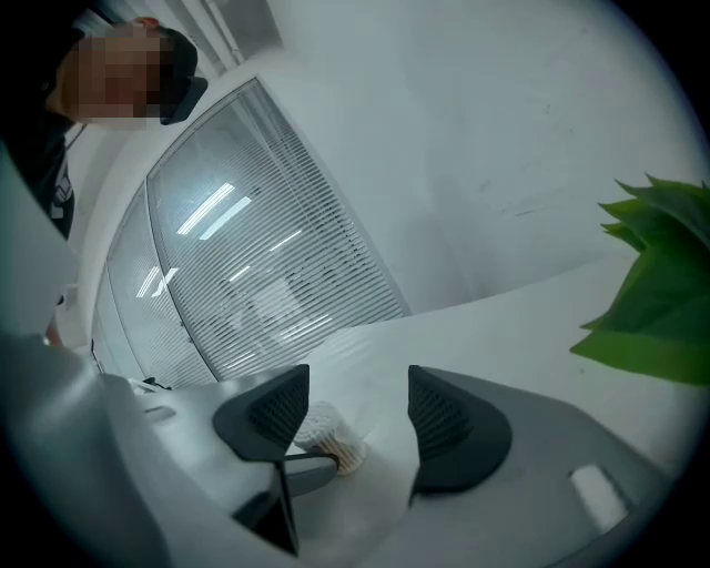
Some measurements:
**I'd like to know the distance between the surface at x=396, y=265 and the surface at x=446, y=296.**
~26.7 cm.

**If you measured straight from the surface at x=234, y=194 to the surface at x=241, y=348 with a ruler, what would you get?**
~79.0 cm.

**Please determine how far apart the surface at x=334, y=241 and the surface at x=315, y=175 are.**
~31.9 cm.

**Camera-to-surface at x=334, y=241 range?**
~69.8 cm.

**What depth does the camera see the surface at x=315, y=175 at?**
~67.3 cm.

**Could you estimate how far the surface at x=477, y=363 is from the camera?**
~17.1 cm.

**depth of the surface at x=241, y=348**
~73.8 cm.

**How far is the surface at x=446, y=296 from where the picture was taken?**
~68.7 cm.

